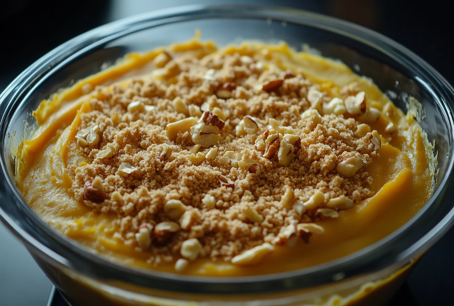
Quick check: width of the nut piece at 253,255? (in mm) Approximately 6 millimetres
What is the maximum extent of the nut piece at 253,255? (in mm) Approximately 17 millimetres
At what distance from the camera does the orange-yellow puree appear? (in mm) Approximately 283 millimetres
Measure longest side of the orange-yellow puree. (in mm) Approximately 180 millimetres
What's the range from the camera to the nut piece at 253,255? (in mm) Approximately 267 millimetres
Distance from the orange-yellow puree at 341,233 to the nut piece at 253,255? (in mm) Approximately 40 millimetres
